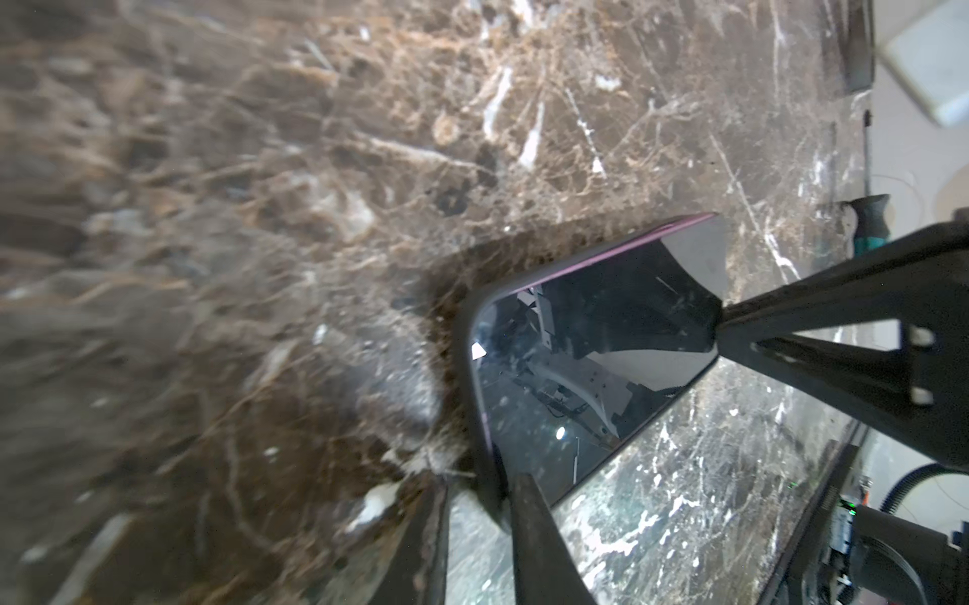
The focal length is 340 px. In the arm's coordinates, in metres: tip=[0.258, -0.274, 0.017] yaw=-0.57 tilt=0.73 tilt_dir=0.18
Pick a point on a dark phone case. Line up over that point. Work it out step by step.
Dark phone case: pixel (462, 357)
Going straight down, the gripper lands at: (467, 490)
Error right in the image ≈ -0.004 m
Error up in the image ≈ 0.036 m
Image right, in the arm's axes = (cos(yaw), sin(yaw)) = (cos(-0.57), sin(-0.57)) = (0.842, -0.540)
Image up, in the arm's axes = (-sin(yaw), cos(yaw)) = (0.540, 0.842)
Move = error right × image right + error up × image up = -0.004 × (0.842, -0.540) + 0.036 × (0.540, 0.842) = (0.016, 0.032) m
Target = tip + move = (0.258, -0.274) + (0.016, 0.032) = (0.274, -0.242) m
Length of the move = √(0.016² + 0.032²) = 0.036 m
Lined up before moving (within 0.02 m)? 0.036 ≥ 0.02, so no
